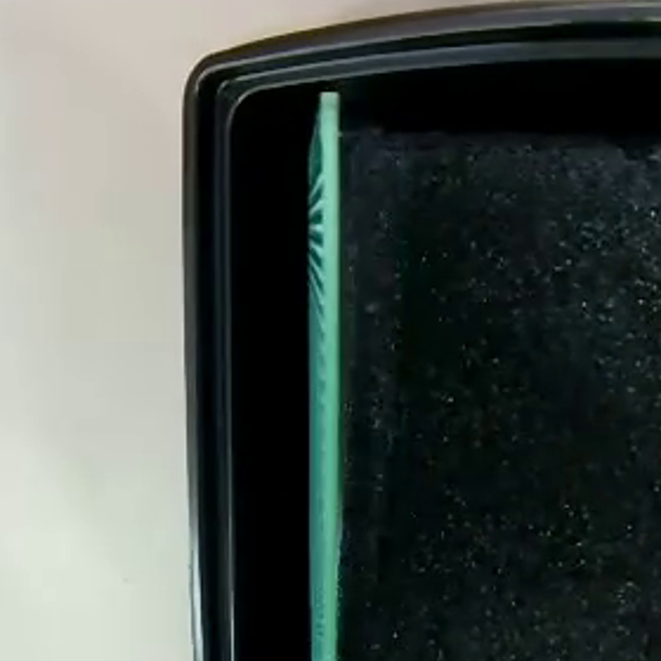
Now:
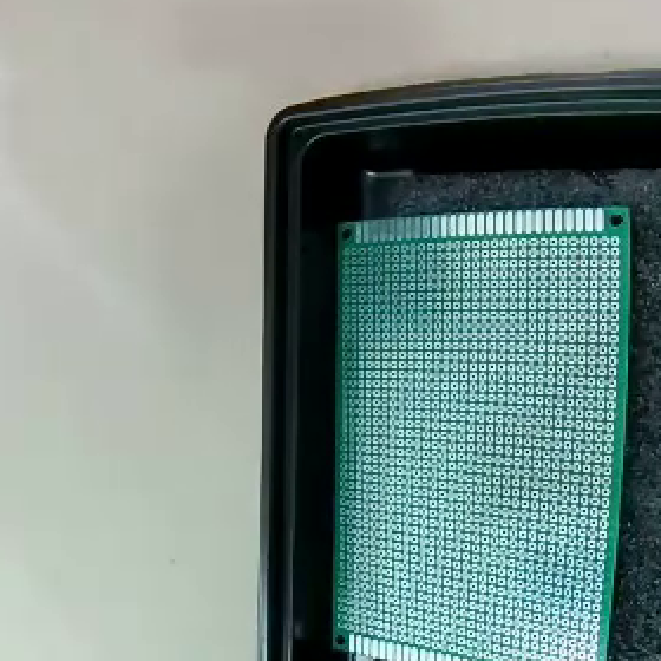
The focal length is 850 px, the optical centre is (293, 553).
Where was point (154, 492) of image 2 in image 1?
[103, 501]
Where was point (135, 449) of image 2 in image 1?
[83, 450]
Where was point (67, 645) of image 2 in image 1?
[29, 651]
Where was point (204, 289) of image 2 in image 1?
[148, 267]
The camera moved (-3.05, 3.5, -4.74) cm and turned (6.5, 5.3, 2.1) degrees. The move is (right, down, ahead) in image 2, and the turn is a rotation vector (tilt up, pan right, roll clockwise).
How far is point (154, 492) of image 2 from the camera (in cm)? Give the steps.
In image 1: (103, 501)
Lens distortion: small
Corrected for the turn = (103, 501) rotated by (-6.5, -5.3, -2.1) degrees = (18, 606)
Shift in x = 18 - 154 = -136 px
Pixels from centre = 18 - 293 = -275 px
Depth = (focal length * move right - pixels from centre * move ahead) / shift = (850 * (-3.05) - (-275) * (-4.74)) / (-136) = (-2592.5 - 1303.5) / (-136) = -3896 / (-136) = 28.6 cm
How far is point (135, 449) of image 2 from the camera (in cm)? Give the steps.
In image 1: (83, 450)
Lens distortion: small
Corrected for the turn = (83, 450) rotated by (-6.5, -5.3, -2.1) degrees = (-3, 555)
Shift in x = -3 - 135 = -138 px
Pixels from centre = -3 - 293 = -296 px
Depth = (focal length * move right - pixels from centre * move ahead) / shift = (850 * (-3.05) - (-296) * (-4.74)) / (-138) = (-2592.5 - 1403.04) / (-138) = -3995.54 / (-138) = 29.0 cm
